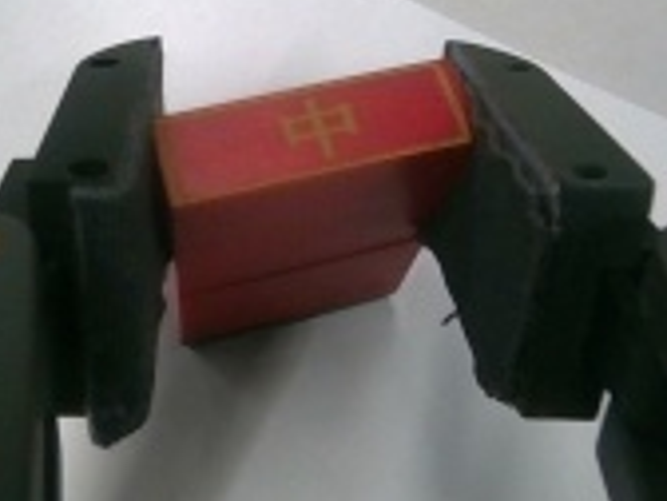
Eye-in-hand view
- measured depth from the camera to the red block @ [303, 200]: 3 inches
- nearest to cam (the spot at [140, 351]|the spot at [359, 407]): The spot at [140, 351]
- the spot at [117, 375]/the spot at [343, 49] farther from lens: The spot at [343, 49]
